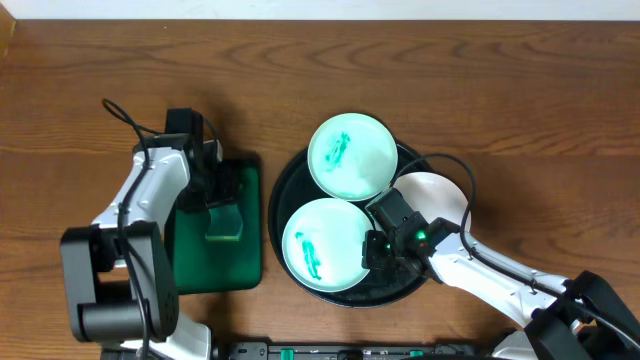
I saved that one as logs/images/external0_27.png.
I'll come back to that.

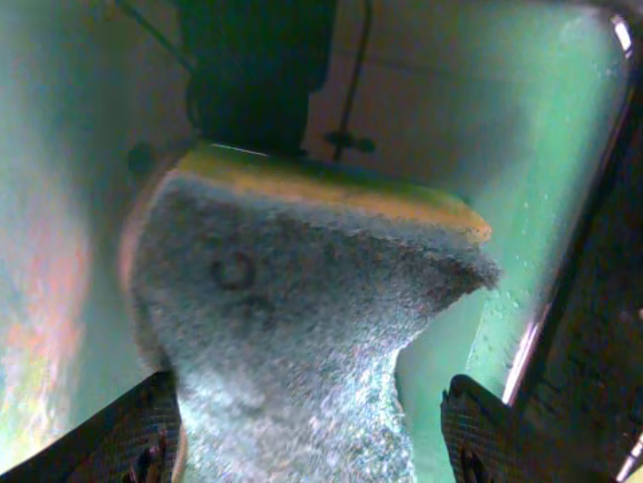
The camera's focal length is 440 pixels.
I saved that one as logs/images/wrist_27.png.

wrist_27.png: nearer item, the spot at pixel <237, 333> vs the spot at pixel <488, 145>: The spot at pixel <237, 333>
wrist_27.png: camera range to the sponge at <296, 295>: 0.077 m
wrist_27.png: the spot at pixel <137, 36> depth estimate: 0.086 m
